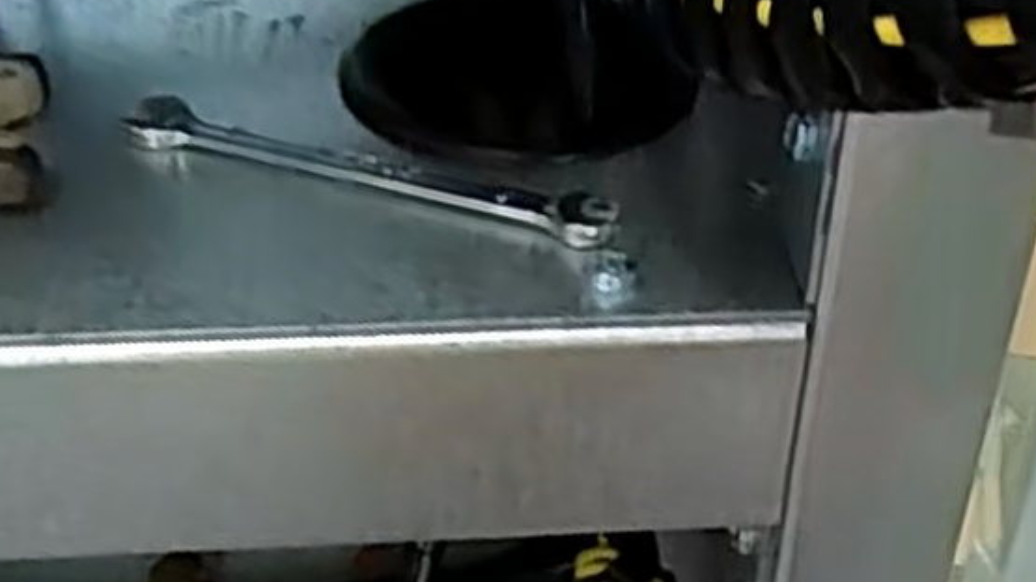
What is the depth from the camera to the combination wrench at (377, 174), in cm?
30.9
